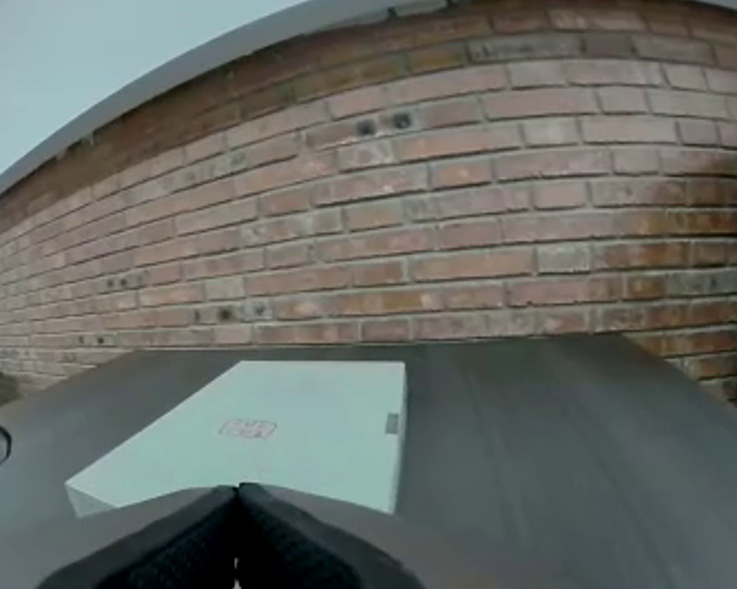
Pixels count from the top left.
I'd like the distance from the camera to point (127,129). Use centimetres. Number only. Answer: 71.3
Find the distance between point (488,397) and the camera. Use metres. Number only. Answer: 0.457
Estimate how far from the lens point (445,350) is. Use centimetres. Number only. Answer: 66.0
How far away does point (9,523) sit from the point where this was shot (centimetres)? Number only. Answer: 14.9
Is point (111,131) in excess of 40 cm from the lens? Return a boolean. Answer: True
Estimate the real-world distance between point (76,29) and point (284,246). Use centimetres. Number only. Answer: 84.3
